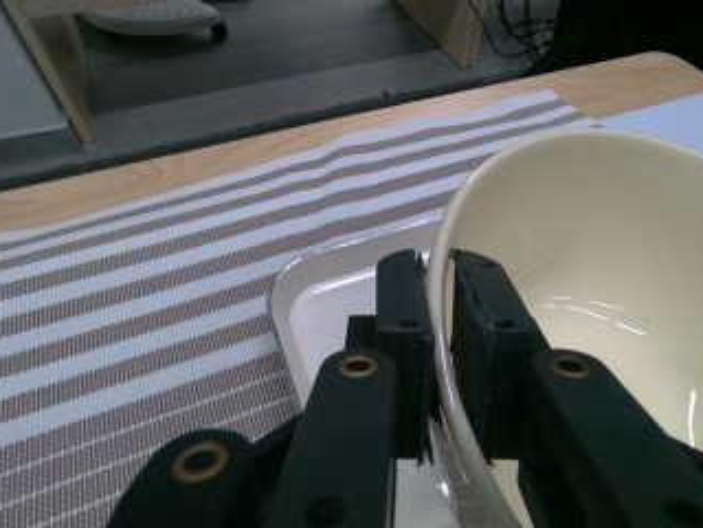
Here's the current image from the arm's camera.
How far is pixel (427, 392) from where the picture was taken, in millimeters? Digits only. 74
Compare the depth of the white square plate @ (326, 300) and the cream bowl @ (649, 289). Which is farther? white square plate
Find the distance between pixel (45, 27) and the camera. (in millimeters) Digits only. 1207
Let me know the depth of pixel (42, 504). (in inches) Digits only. 7.7
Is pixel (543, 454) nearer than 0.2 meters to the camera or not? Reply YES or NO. YES
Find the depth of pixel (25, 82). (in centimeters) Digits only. 114.5
